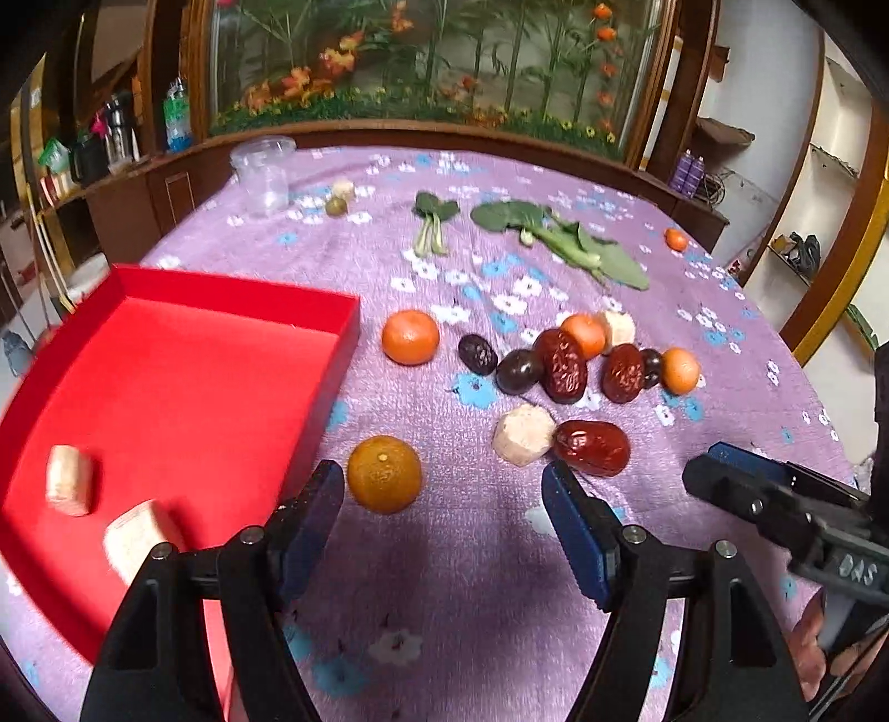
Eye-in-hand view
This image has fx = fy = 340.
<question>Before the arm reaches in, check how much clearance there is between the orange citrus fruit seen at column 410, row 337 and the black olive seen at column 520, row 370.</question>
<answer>3.8 cm.</answer>
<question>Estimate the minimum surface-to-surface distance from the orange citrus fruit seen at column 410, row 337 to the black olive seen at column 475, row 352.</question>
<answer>1.5 cm.</answer>
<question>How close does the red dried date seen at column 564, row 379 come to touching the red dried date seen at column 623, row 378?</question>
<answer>2.1 cm.</answer>
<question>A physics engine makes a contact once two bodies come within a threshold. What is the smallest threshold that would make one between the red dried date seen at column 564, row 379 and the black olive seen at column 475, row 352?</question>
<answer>2.6 cm.</answer>
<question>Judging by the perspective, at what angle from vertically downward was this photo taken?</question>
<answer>43 deg.</answer>
